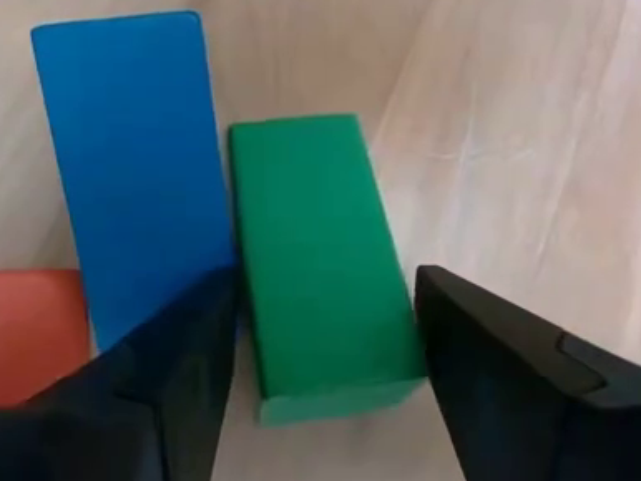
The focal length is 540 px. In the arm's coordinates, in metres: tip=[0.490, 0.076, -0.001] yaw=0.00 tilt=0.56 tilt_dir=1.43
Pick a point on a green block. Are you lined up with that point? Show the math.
Green block: pixel (341, 355)
Where the gripper would land: (323, 292)
Error right in the image ≈ 0.000 m
Error up in the image ≈ -0.011 m
Image right, in the arm's axes = (cos(yaw), sin(yaw)) = (cos(0.00), sin(0.00)) = (1.000, 0.000)
Image up, in the arm's axes = (-sin(yaw), cos(yaw)) = (0.000, 1.000)
Move = error right × image right + error up × image up = 0.000 × (1.000, 0.000) + (-0.011) × (0.000, 1.000) = (0.000, -0.011) m
New position = tip + move = (0.490, 0.076) + (0.000, -0.011) = (0.490, 0.065) m
Distance to move = √(0.000² + (-0.011)²) = 0.011 m
Lined up (within 0.02 m)? 0.011 < 0.02, so yes
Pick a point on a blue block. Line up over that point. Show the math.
Blue block: pixel (123, 72)
Where the gripper would land: (323, 292)
Error right in the image ≈ -0.036 m
Error up in the image ≈ 0.033 m
Image right, in the arm's axes = (cos(yaw), sin(yaw)) = (cos(0.00), sin(0.00)) = (1.000, 0.000)
Image up, in the arm's axes = (-sin(yaw), cos(yaw)) = (0.000, 1.000)
Move = error right × image right + error up × image up = -0.036 × (1.000, 0.000) + 0.033 × (0.000, 1.000) = (-0.036, 0.033) m
New position = tip + move = (0.490, 0.076) + (-0.036, 0.033) = (0.454, 0.109) m
Distance to move = √((-0.036)² + 0.033²) = 0.049 m
Lined up before the move (within 0.02 m)? 0.049 ≥ 0.02, so no
